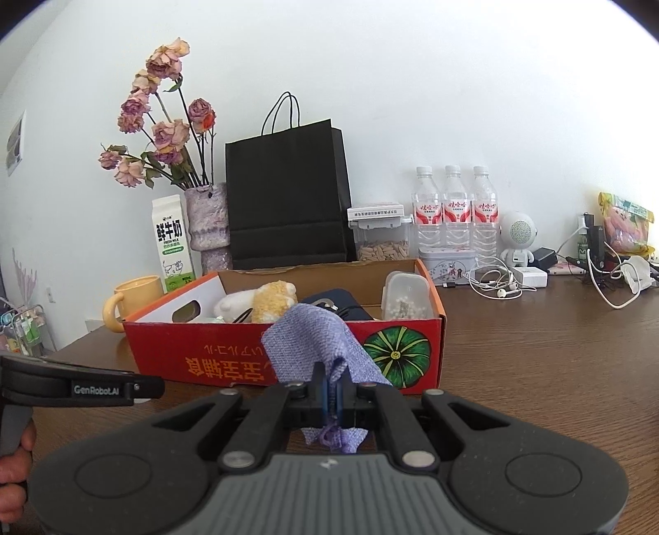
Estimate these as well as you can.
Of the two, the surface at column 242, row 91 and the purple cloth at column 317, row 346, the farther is the surface at column 242, row 91.
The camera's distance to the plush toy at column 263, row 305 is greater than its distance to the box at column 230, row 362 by 96 mm.
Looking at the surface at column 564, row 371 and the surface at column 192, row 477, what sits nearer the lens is the surface at column 192, row 477.
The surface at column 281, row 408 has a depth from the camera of 80 mm.
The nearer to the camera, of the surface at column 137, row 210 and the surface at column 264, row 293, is the surface at column 264, row 293.
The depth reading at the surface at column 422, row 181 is 586 mm.
